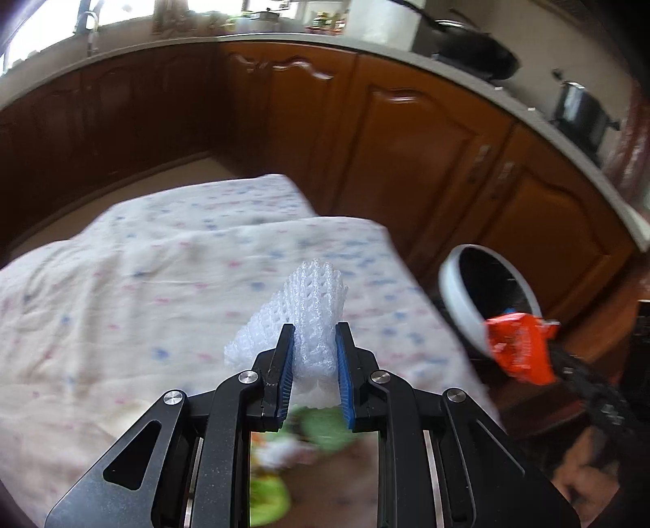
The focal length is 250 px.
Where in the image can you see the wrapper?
(520, 349)

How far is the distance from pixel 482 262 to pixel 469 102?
37.4 centimetres

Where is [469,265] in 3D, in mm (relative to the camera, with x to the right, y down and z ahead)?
(271, -1, 372)

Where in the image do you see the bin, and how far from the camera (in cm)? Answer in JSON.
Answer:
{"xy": [459, 292], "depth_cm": 27.3}

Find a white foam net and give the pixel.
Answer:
[313,292]

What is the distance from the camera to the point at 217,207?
1.360 feet

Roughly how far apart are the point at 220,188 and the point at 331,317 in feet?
1.41

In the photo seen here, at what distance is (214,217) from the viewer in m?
0.39

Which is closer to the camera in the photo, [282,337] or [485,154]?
[282,337]

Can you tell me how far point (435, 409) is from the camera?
6.3cm

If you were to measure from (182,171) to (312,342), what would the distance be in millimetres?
1476

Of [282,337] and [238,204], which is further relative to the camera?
[238,204]

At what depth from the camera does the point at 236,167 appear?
1.21 m

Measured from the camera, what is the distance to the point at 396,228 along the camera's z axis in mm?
725

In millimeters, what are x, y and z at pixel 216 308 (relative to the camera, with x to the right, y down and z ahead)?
(-94, 41, 230)

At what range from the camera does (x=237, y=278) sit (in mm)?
256

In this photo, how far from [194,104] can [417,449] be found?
1513 millimetres

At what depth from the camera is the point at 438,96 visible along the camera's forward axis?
0.44 meters

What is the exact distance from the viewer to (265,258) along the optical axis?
0.28 meters

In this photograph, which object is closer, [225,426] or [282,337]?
[225,426]
